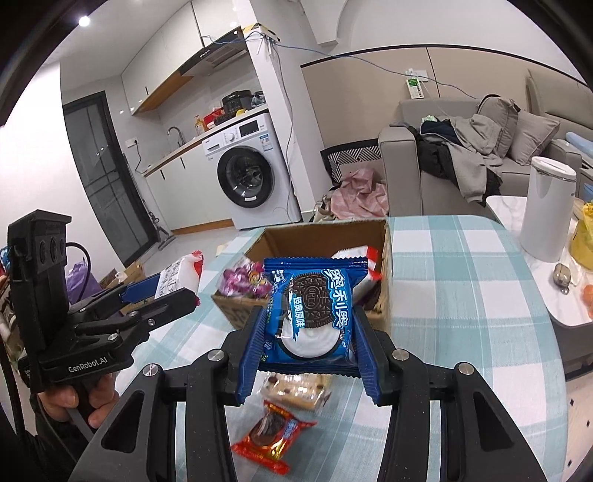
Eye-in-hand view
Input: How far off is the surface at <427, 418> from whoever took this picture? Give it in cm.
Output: ~4.5 cm
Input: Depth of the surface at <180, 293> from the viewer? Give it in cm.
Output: ~14.3 cm
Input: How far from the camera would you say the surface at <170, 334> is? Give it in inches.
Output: ~14.5 in
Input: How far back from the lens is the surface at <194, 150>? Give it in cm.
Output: ~163.0 cm
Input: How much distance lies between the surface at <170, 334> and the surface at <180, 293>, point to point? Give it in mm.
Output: ~314 mm
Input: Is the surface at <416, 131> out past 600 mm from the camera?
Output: yes
